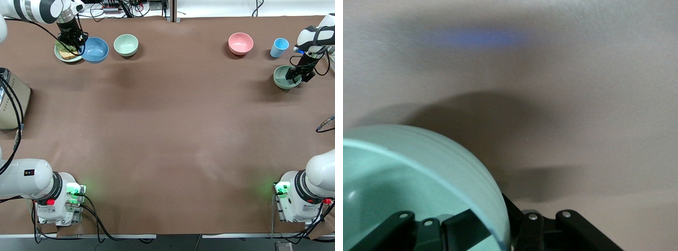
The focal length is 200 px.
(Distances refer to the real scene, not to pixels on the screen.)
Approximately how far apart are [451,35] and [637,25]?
10.6cm

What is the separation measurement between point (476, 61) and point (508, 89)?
0.086ft

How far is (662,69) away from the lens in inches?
4.77

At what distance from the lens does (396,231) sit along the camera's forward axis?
0.311 feet

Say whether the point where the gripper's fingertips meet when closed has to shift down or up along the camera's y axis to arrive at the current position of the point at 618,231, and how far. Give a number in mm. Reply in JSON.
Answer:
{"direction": "down", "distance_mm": 34}

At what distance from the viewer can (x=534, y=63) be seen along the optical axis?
123 mm

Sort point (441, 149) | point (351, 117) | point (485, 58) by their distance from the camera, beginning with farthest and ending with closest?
point (351, 117) > point (485, 58) > point (441, 149)

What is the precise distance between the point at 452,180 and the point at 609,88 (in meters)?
0.106

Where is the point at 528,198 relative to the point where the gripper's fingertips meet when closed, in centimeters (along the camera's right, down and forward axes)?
(2.5, 0.0, 0.5)

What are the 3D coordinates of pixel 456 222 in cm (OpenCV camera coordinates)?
(-3.1, 5.3, 11.1)

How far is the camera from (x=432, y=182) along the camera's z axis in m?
0.159

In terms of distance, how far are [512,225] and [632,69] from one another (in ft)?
0.380

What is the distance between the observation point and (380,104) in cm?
13.9

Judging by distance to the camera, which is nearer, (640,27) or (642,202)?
(640,27)

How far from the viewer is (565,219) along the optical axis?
0.102 m

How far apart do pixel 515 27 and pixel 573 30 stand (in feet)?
0.109

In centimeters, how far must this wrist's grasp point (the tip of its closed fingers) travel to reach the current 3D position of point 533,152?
5.1

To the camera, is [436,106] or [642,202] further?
[642,202]

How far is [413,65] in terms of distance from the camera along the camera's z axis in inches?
4.97

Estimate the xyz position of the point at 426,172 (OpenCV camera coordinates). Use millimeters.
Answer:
(-36, 19, 84)

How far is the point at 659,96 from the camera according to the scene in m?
0.128

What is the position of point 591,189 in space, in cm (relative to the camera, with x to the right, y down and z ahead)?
(6.2, 4.9, 15.7)

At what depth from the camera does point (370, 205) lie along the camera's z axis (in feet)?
0.508

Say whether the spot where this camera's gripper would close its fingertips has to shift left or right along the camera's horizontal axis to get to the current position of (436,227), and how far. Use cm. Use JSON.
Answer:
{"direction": "left", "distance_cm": 2.8}

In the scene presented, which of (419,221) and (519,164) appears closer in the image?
(419,221)

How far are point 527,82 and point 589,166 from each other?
0.077m

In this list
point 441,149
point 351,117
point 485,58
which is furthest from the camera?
point 351,117
